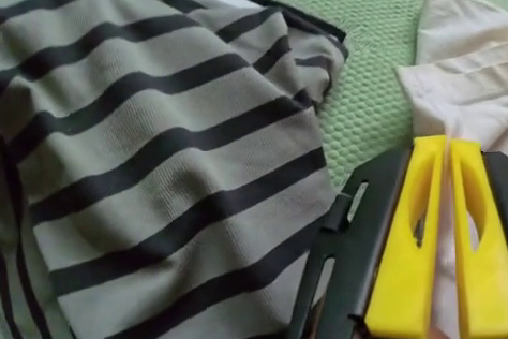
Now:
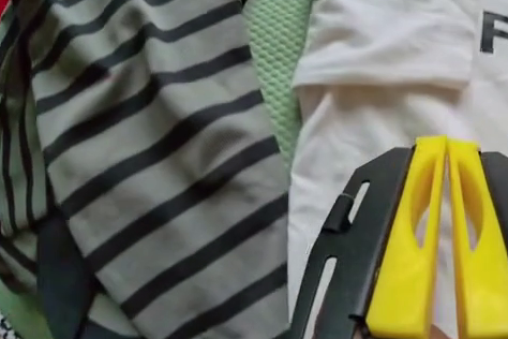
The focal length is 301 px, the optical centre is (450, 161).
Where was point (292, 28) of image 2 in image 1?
hidden
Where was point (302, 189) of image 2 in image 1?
out of view
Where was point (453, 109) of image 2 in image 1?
out of view
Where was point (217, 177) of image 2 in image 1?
out of view
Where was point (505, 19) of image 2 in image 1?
out of view
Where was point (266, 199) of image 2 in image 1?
out of view
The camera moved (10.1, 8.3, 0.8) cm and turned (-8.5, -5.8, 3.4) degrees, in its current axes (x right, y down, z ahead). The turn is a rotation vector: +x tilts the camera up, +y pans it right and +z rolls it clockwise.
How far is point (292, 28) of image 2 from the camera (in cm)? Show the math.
In image 1: hidden, so can't triangulate
Estimated depth ≈ 20.5 cm
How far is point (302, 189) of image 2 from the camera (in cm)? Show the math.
In image 1: out of view, so can't triangulate
Estimated depth ≈ 17.4 cm
